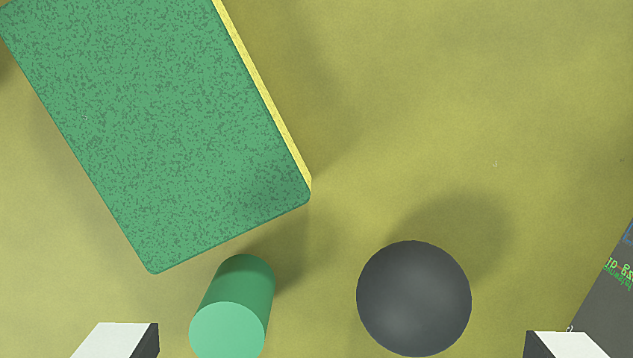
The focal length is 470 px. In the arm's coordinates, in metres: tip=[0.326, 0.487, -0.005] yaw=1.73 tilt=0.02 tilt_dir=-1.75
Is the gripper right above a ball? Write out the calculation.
Ball: at (413, 298)
Spot straight below the gripper: (334, 246)
Gap right in the picture ≈ 0.026 m
Gap up in the picture ≈ -0.002 m
Picture right, in the arm's axes = (cos(yaw), sin(yaw)) = (cos(1.73), sin(1.73)) = (-0.159, 0.987)
Picture up, in the arm's axes = (-sin(yaw), cos(yaw)) = (-0.987, -0.159)
Move = gap right · picture right + gap up · picture up = 0.026 · (-0.159, 0.987) + (-0.002) · (-0.987, -0.159) = (-0.002, 0.026) m
Goal = tip + move = (0.326, 0.487) + (-0.002, 0.026) = (0.324, 0.513) m
Length of the move = √((-0.002)² + 0.026²) = 0.026 m
Lined up (within 0.02 m)? 0.026 ≥ 0.02, so no
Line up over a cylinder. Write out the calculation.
Cylinder: at (234, 309)
Spot straight below the gripper: (334, 246)
Gap right in the picture ≈ -0.035 m
Gap up in the picture ≈ -0.008 m
Picture right, in the arm's axes = (cos(yaw), sin(yaw)) = (cos(1.73), sin(1.73)) = (-0.159, 0.987)
Picture up, in the arm's axes = (-sin(yaw), cos(yaw)) = (-0.987, -0.159)
Move = gap right · picture right + gap up · picture up = -0.035 · (-0.159, 0.987) + (-0.008) · (-0.987, -0.159) = (0.013, -0.033) m
Goal = tip + move = (0.326, 0.487) + (0.013, -0.033) = (0.339, 0.454) m
Length of the move = √(0.013² + (-0.033)²) = 0.035 m
Already lined up (within 0.02 m)? 0.035 ≥ 0.02, so no
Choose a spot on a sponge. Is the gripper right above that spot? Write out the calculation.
Sponge: at (161, 118)
Spot straight below the gripper: (334, 246)
Gap right in the picture ≈ -0.060 m
Gap up in the picture ≈ 0.055 m
Picture right, in the arm's axes = (cos(yaw), sin(yaw)) = (cos(1.73), sin(1.73)) = (-0.159, 0.987)
Picture up, in the arm's axes = (-sin(yaw), cos(yaw)) = (-0.987, -0.159)
Move = gap right · picture right + gap up · picture up = -0.060 · (-0.159, 0.987) + 0.055 · (-0.987, -0.159) = (-0.045, -0.068) m
Goal = tip + move = (0.326, 0.487) + (-0.045, -0.068) = (0.281, 0.419) m
Length of the move = √((-0.045)² + (-0.068)²) = 0.082 m
Lined up (within 0.02 m)? 0.082 ≥ 0.02, so no
